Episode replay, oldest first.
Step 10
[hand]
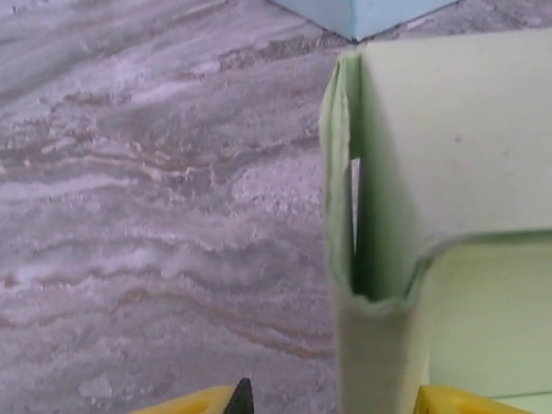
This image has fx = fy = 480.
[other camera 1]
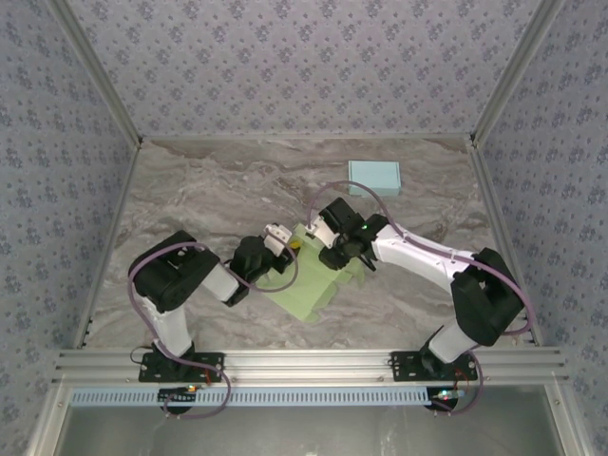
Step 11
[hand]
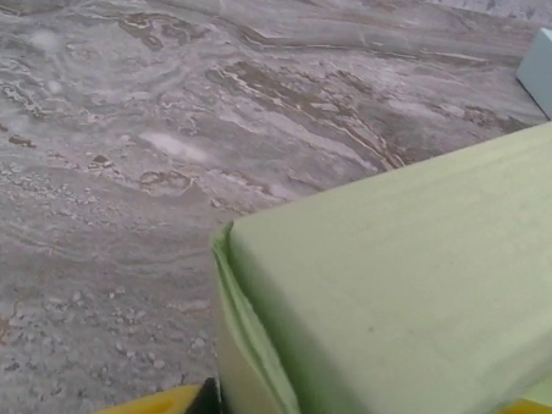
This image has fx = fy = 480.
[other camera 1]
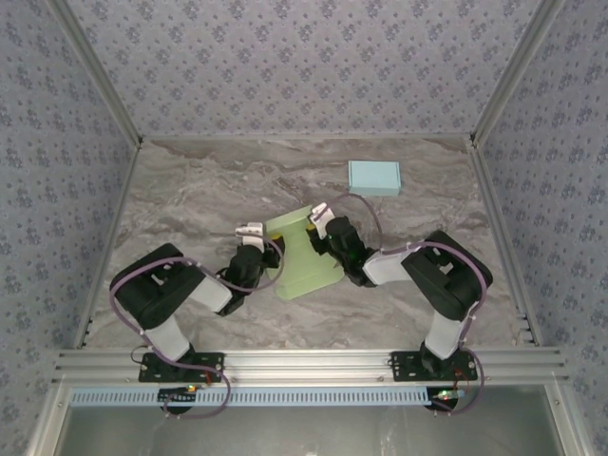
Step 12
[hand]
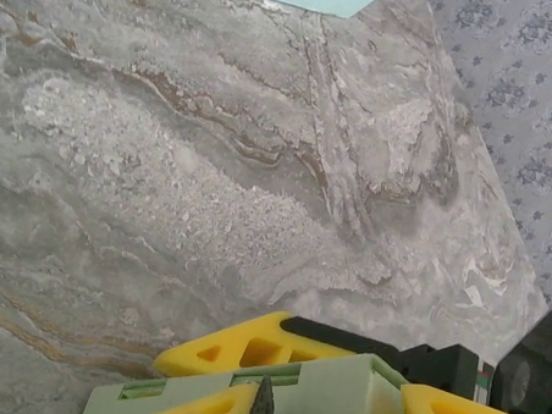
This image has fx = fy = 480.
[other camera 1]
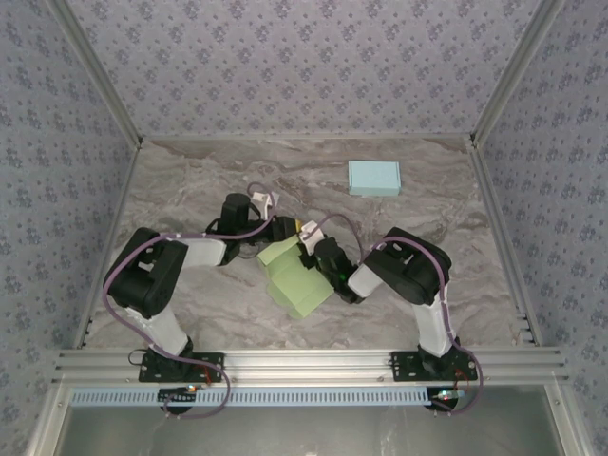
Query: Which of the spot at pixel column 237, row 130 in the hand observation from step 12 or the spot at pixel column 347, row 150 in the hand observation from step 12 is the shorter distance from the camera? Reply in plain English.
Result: I'd say the spot at pixel column 237, row 130 in the hand observation from step 12.
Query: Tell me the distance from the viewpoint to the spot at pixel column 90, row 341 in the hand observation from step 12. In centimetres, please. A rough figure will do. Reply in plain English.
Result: Depth: 16 cm.
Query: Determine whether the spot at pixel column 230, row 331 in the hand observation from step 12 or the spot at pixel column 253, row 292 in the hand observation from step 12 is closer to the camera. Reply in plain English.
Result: The closer one is the spot at pixel column 230, row 331 in the hand observation from step 12.
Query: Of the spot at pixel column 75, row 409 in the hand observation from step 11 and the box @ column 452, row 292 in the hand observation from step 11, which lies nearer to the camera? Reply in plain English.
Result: That would be the box @ column 452, row 292 in the hand observation from step 11.
